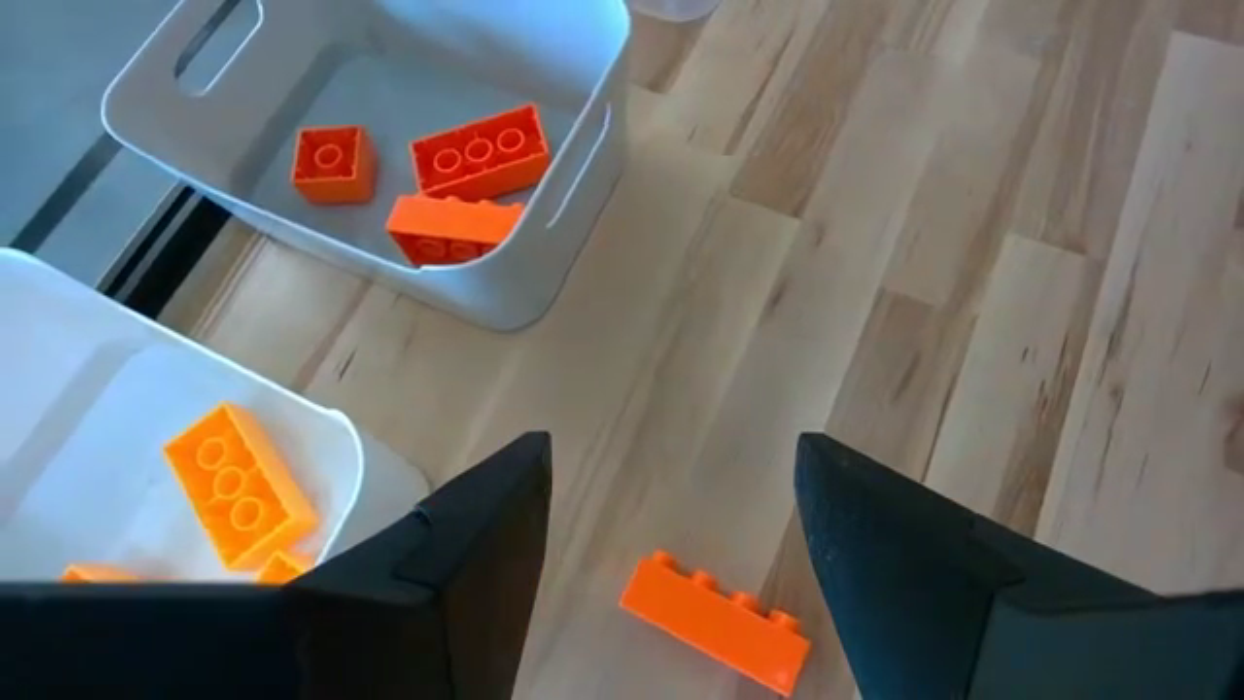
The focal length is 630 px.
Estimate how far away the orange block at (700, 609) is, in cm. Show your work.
Actual size ~ 6.5 cm
Opposite edges: (633, 573), (804, 665)
Size in pixels = sqrt((804 - 633)**2 + (665 - 573)**2) = 194 px
Depth = focal length * actual size / size in pixels = 630 * 6.5 / 194 = 21.1 cm
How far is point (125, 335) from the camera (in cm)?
29.6
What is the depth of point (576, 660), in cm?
24.5
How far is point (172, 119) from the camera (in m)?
0.280
